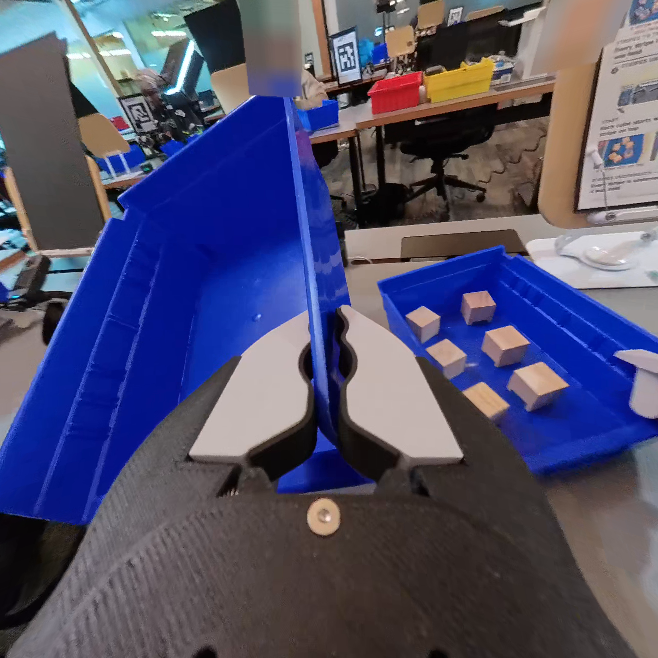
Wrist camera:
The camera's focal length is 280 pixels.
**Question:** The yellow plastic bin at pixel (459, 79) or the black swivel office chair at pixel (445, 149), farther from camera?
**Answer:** the black swivel office chair

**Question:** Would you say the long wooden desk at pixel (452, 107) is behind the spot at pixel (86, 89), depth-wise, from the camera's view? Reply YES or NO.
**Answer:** NO

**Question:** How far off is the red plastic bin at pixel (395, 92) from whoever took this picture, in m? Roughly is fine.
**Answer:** 1.46 metres

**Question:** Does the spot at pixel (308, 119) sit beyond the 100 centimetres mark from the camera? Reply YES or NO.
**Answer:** YES

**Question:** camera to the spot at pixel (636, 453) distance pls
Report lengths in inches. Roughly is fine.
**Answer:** 12 inches

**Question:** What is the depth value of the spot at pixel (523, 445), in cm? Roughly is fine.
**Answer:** 32 centimetres

